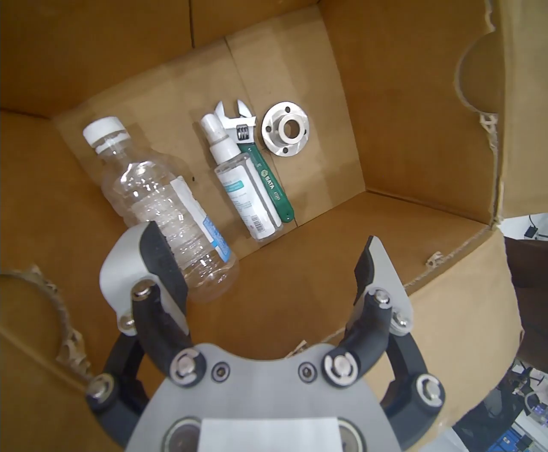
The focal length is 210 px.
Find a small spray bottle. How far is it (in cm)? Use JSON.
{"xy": [236, 173], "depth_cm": 20.3}
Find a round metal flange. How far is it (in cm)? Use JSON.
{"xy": [284, 127], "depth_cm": 22.8}
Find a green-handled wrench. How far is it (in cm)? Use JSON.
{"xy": [240, 129], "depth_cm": 21.3}
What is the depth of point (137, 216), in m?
0.166
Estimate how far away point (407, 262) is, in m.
0.164
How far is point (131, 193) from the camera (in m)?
0.163
